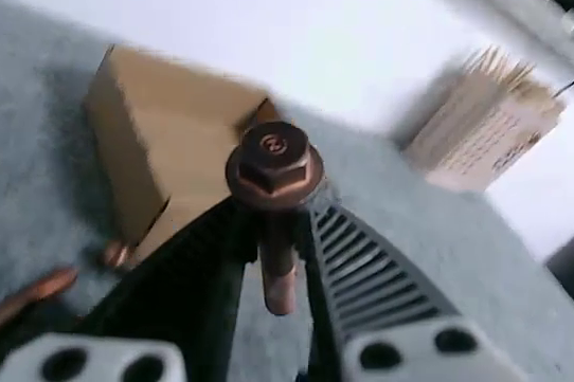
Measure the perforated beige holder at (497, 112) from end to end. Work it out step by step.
Physical size ≈ 19.6 cm
Edge pixels: (424, 173), (530, 77)
Size in the image = √((530 - 424)² + (173 - 77)²) = 143 px
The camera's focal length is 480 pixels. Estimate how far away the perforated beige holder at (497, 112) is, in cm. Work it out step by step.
Distance from the camera = focal length · physical size / size in the image = 480 · 19.6 / 143 = 65.8 cm
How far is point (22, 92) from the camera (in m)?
0.326
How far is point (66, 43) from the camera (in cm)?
40.3
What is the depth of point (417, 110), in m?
0.677
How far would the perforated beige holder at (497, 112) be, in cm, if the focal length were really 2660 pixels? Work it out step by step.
Distance from the camera = focal length · physical size / size in the image = 2660 · 19.6 / 143 = 364.6 cm
